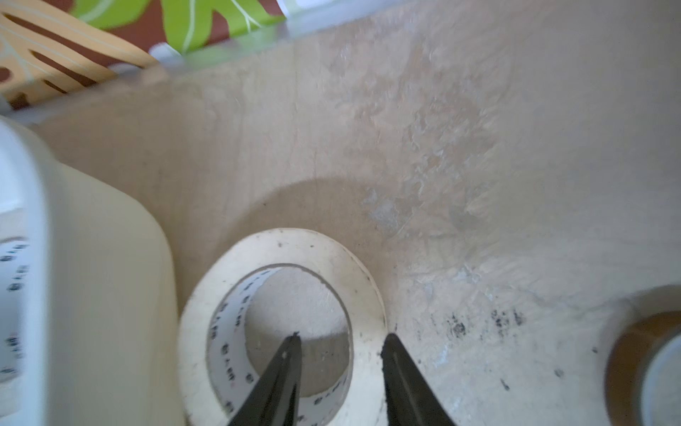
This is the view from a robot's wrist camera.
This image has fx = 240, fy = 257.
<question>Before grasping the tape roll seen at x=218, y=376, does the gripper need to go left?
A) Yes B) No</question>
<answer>A) Yes</answer>
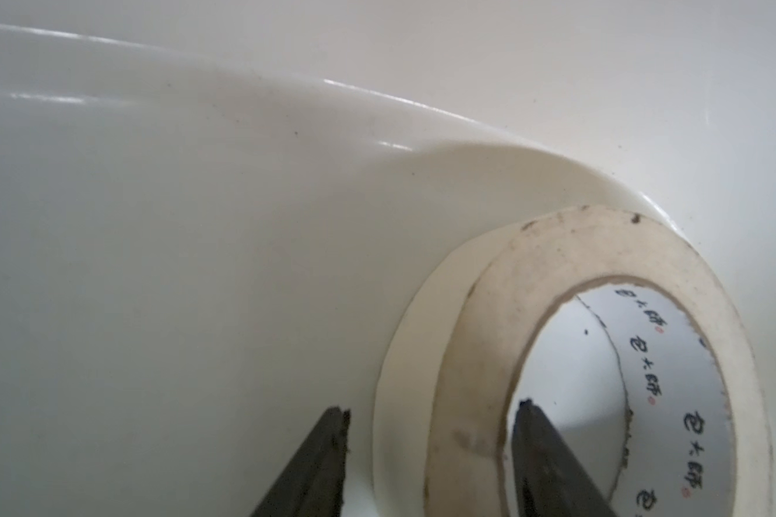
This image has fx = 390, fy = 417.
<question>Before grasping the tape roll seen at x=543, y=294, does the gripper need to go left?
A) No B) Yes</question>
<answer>A) No</answer>
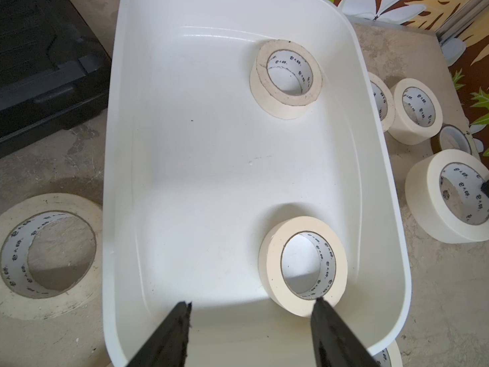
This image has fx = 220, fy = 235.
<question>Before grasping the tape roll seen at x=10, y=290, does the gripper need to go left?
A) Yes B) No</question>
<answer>A) Yes</answer>
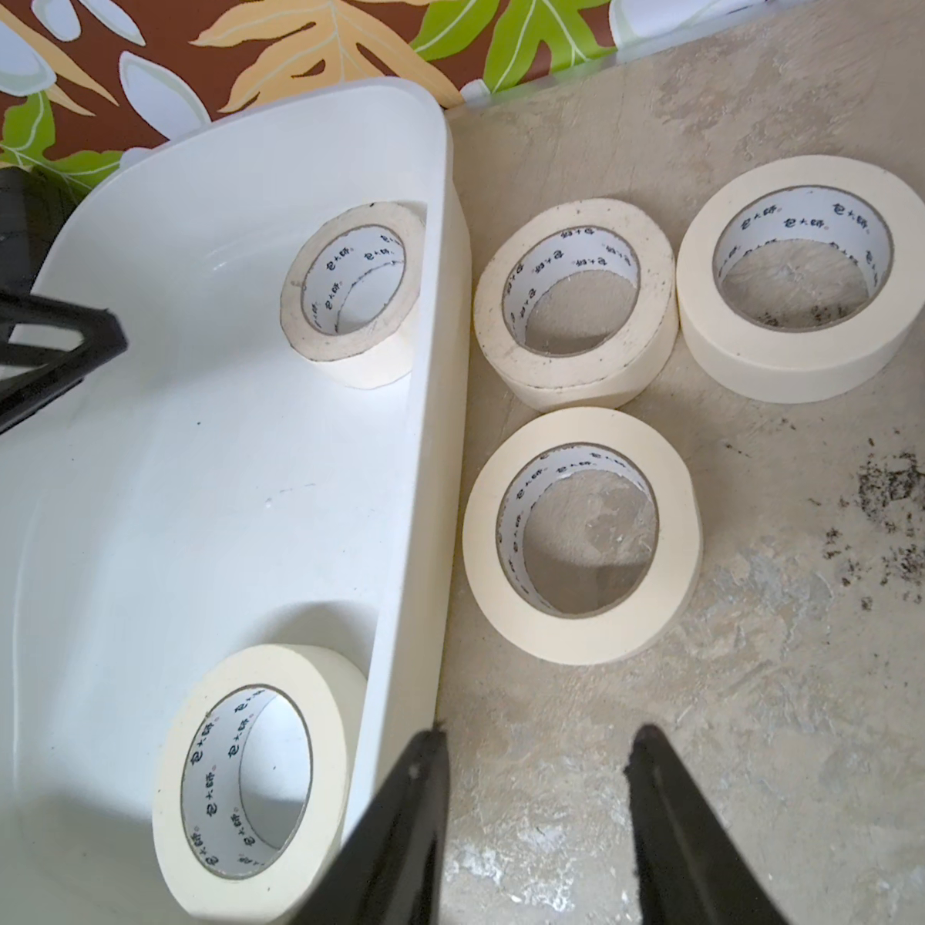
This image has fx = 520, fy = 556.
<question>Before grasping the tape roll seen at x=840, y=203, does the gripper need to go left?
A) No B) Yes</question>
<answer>A) No</answer>
